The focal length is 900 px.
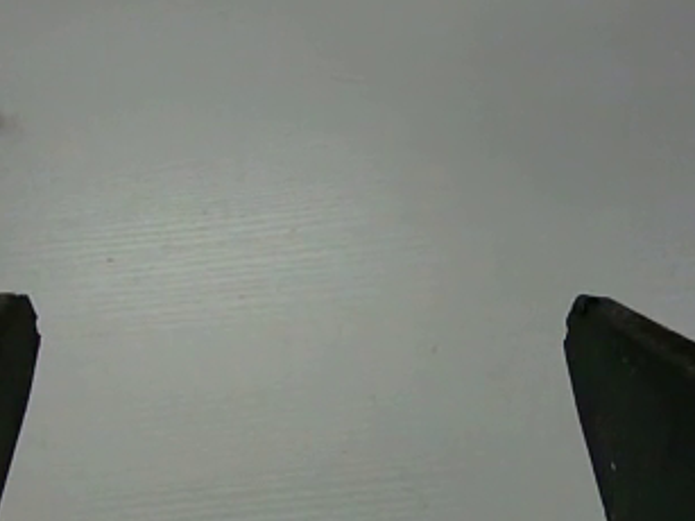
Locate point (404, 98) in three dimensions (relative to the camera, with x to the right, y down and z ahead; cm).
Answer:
(2.8, -8.1, 44.3)

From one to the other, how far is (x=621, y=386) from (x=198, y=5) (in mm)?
401

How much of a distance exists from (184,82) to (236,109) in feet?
0.114

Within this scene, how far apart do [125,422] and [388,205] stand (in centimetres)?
16.9

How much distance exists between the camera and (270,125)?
17.95 inches

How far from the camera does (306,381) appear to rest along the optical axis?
43.0 centimetres

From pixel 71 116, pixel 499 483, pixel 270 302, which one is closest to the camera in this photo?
pixel 499 483

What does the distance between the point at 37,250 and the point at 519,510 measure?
10.87 inches

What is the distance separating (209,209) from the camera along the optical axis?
17.93 inches

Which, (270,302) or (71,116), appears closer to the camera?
(270,302)

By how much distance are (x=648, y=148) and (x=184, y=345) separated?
0.241m

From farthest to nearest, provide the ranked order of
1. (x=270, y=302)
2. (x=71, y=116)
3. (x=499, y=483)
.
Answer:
(x=71, y=116), (x=270, y=302), (x=499, y=483)

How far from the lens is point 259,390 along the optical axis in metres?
0.434

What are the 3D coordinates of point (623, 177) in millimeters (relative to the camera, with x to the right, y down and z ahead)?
(126, -38, 414)

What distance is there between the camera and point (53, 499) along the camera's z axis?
44.7cm

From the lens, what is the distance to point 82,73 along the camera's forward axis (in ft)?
1.591

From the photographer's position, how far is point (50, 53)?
492 millimetres

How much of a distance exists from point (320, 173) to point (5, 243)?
0.179 metres

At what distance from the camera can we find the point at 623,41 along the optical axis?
16.71 inches

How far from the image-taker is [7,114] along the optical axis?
491mm

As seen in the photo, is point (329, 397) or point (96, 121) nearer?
point (329, 397)

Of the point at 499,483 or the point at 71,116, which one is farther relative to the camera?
the point at 71,116

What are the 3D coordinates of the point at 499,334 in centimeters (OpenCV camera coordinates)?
(6.8, 3.3, 41.5)
